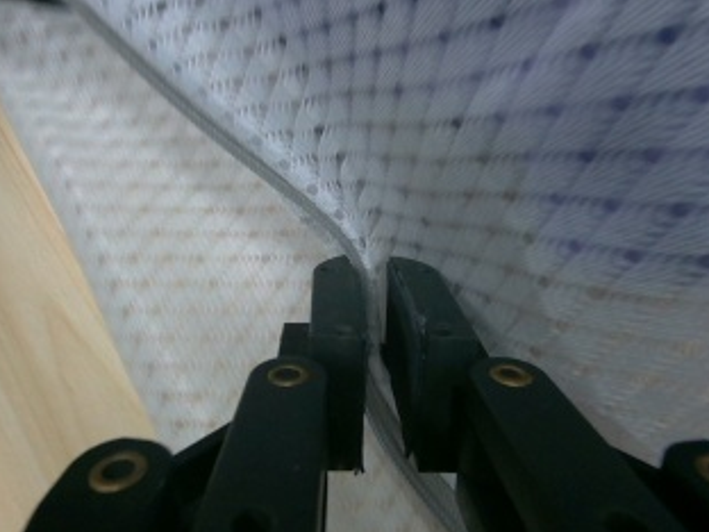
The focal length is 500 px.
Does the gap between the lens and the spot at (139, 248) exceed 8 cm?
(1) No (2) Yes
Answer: (2) Yes
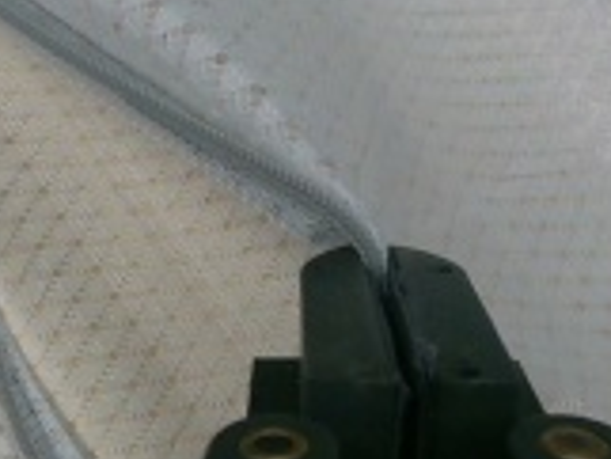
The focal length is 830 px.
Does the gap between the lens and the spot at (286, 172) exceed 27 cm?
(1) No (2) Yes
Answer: (1) No
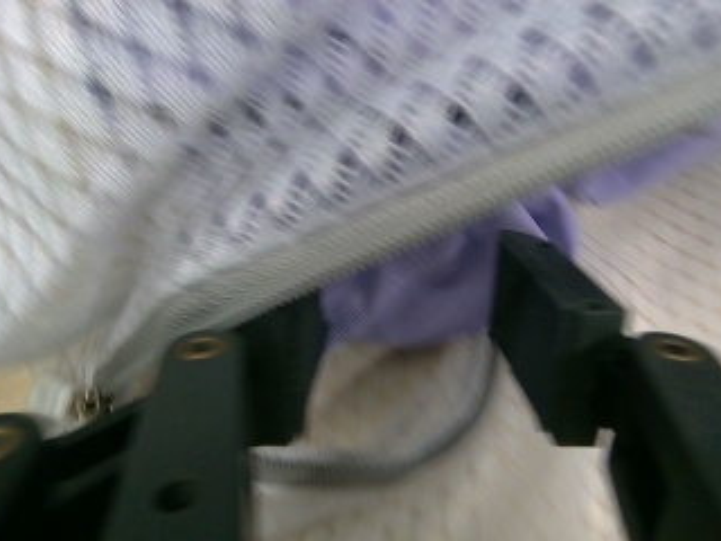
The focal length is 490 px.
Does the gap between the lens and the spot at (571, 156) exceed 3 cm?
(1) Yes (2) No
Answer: (1) Yes
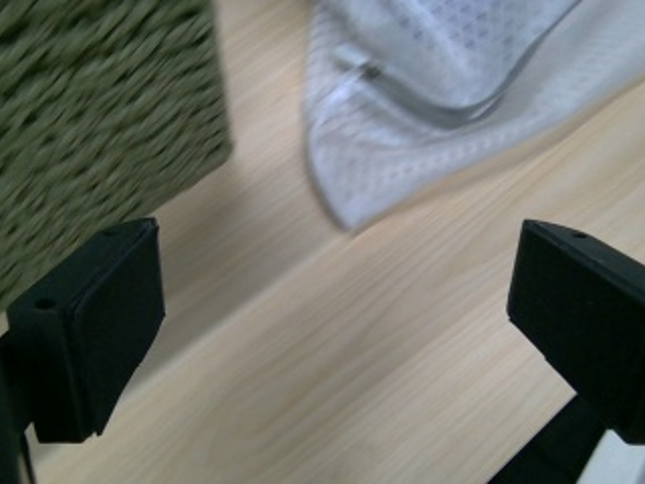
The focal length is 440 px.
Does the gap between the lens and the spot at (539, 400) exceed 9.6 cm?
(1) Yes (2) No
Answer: (1) Yes
